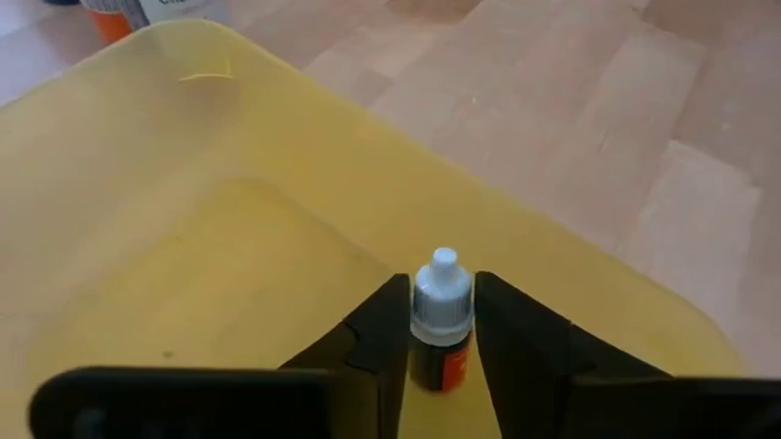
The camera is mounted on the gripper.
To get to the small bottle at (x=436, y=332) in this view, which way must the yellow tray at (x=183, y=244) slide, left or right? right
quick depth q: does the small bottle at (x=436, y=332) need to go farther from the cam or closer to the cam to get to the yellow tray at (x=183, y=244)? farther
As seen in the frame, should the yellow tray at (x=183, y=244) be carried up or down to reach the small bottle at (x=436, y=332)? down
